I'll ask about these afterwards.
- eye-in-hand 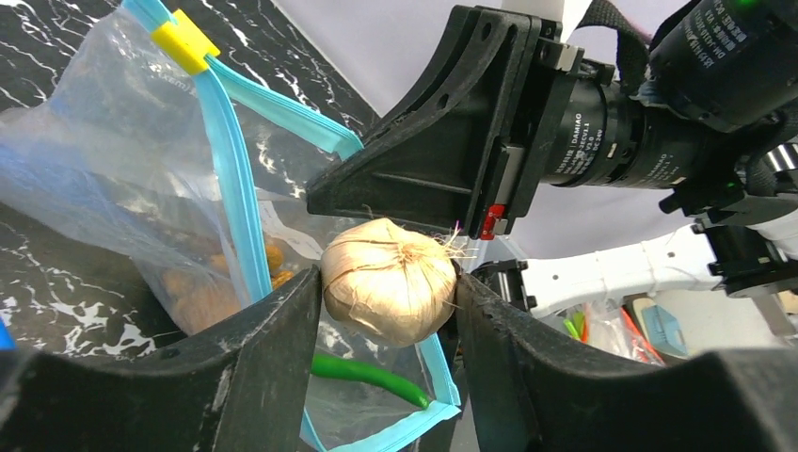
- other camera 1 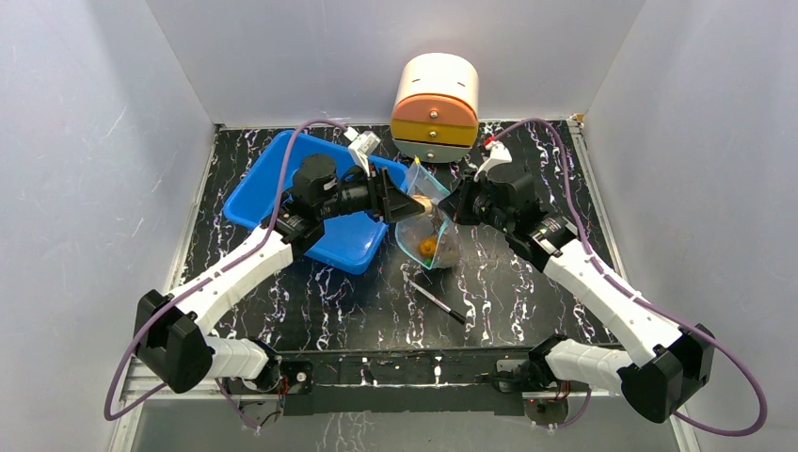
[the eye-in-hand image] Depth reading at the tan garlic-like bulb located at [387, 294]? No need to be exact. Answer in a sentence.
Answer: The scene depth at the tan garlic-like bulb located at [387, 294] is 5 inches.
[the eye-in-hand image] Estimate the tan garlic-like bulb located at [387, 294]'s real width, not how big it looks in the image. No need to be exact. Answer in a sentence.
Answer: For the tan garlic-like bulb located at [387, 294], the width is 2 inches.
